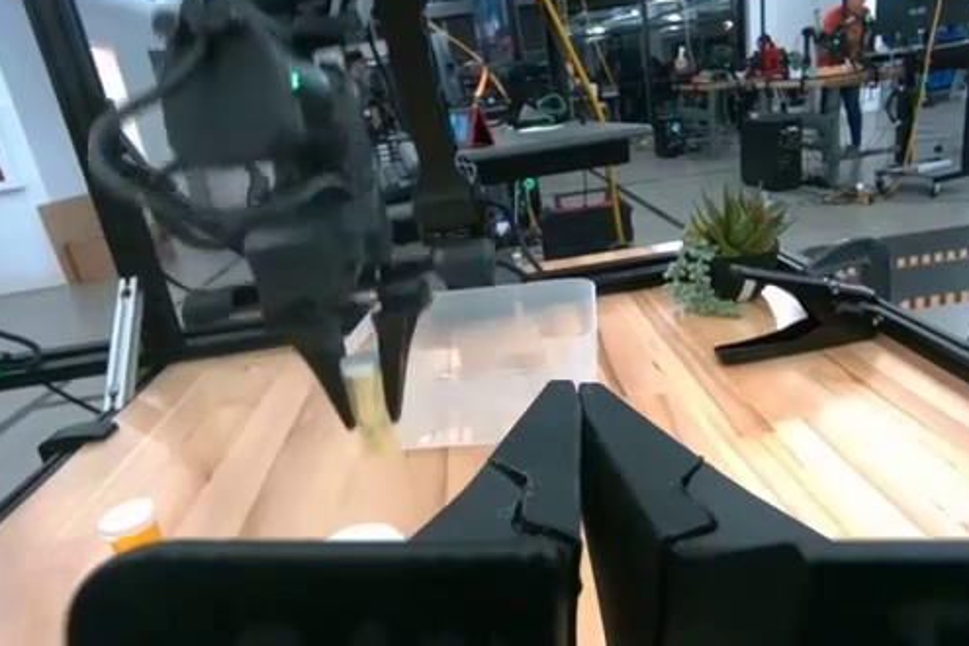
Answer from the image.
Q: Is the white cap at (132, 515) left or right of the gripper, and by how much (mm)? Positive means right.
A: -221
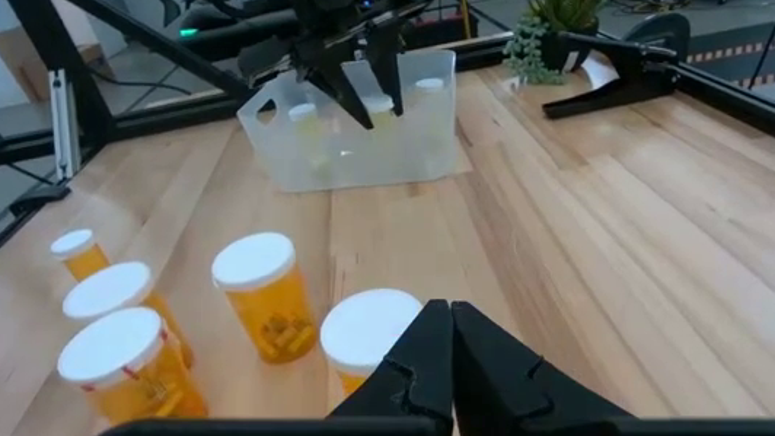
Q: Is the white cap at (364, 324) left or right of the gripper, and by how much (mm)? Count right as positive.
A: -29
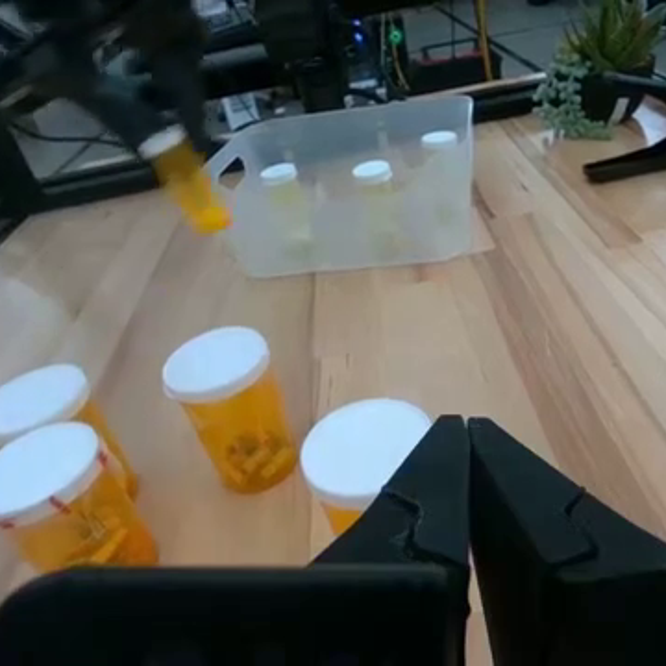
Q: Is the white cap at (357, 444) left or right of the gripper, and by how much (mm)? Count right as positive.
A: -29
